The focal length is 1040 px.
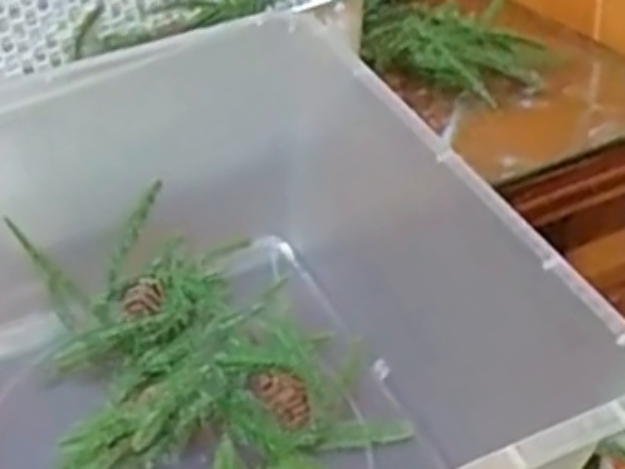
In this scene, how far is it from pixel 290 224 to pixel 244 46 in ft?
0.514

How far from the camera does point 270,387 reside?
20.80 inches

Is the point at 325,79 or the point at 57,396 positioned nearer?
the point at 57,396

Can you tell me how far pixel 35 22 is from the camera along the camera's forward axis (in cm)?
78.3

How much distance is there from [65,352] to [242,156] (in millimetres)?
173

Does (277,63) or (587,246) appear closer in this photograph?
(277,63)

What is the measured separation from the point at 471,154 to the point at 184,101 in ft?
0.705

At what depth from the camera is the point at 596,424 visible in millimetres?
375

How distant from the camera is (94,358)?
1.831 ft

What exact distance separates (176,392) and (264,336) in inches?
2.30

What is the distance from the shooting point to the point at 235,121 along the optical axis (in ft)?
2.069

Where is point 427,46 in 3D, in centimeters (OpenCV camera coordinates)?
(9.0, -14.7, 81.1)

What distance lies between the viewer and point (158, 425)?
50.4 centimetres

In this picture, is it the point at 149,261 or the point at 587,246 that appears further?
the point at 587,246

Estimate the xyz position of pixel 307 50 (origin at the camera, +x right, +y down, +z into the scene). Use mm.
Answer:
(-3, -106, 589)

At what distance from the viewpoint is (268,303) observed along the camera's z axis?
54.8 centimetres

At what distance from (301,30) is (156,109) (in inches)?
3.97

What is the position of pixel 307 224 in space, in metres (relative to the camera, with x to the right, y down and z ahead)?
(-0.004, -0.007, 0.701)

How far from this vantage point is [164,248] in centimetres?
60.7

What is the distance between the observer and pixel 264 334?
540mm

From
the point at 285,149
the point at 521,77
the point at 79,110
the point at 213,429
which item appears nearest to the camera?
the point at 213,429

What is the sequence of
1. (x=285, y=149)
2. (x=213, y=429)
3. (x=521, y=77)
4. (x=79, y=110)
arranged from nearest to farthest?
1. (x=213, y=429)
2. (x=79, y=110)
3. (x=285, y=149)
4. (x=521, y=77)

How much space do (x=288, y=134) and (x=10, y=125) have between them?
174mm
